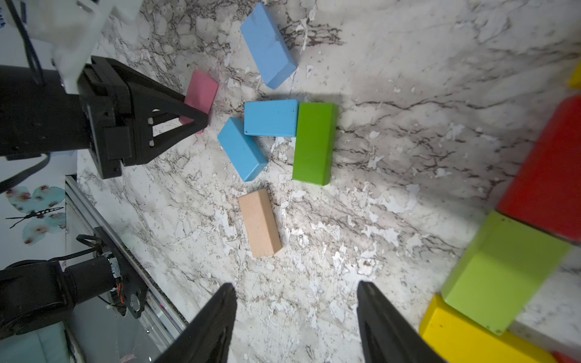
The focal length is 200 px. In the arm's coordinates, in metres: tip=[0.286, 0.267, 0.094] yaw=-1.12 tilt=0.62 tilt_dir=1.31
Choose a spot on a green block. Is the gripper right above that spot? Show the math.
Green block: at (317, 115)
Where the gripper would land: (343, 237)
Gap right in the image ≈ -0.017 m
Gap up in the image ≈ 0.093 m
Image right, in the arm's axes = (cos(yaw), sin(yaw)) = (cos(-1.12), sin(-1.12)) = (0.436, -0.900)
Image up, in the arm's axes = (-sin(yaw), cos(yaw)) = (0.900, 0.436)
Move = gap right * image right + gap up * image up = -0.017 * (0.436, -0.900) + 0.093 * (0.900, 0.436) = (0.076, 0.056) m
Goal = tip + move = (0.286, 0.267) + (0.076, 0.056) = (0.362, 0.323) m
Distance to move = sqrt(0.076^2 + 0.056^2) = 0.094 m
Lined up (within 0.02 m)? 0.094 >= 0.02, so no
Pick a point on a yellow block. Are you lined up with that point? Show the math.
Yellow block: at (458, 339)
Where the gripper would land: (343, 237)
Gap right in the image ≈ 0.077 m
Gap up in the image ≈ -0.045 m
Image right, in the arm's axes = (cos(yaw), sin(yaw)) = (cos(-1.12), sin(-1.12)) = (0.436, -0.900)
Image up, in the arm's axes = (-sin(yaw), cos(yaw)) = (0.900, 0.436)
Move = gap right * image right + gap up * image up = 0.077 * (0.436, -0.900) + (-0.045) * (0.900, 0.436) = (-0.007, -0.089) m
Goal = tip + move = (0.286, 0.267) + (-0.007, -0.089) = (0.279, 0.178) m
Distance to move = sqrt((-0.007)^2 + (-0.089)^2) = 0.089 m
Lined up (within 0.02 m)? 0.089 >= 0.02, so no
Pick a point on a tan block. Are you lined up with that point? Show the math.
Tan block: at (261, 230)
Where the gripper would land: (343, 237)
Gap right in the image ≈ -0.076 m
Gap up in the image ≈ -0.002 m
Image right, in the arm's axes = (cos(yaw), sin(yaw)) = (cos(-1.12), sin(-1.12)) = (0.436, -0.900)
Image up, in the arm's axes = (-sin(yaw), cos(yaw)) = (0.900, 0.436)
Move = gap right * image right + gap up * image up = -0.076 * (0.436, -0.900) + (-0.002) * (0.900, 0.436) = (-0.035, 0.068) m
Goal = tip + move = (0.286, 0.267) + (-0.035, 0.068) = (0.251, 0.335) m
Distance to move = sqrt((-0.035)^2 + 0.068^2) = 0.076 m
Lined up (within 0.02 m)? 0.076 >= 0.02, so no
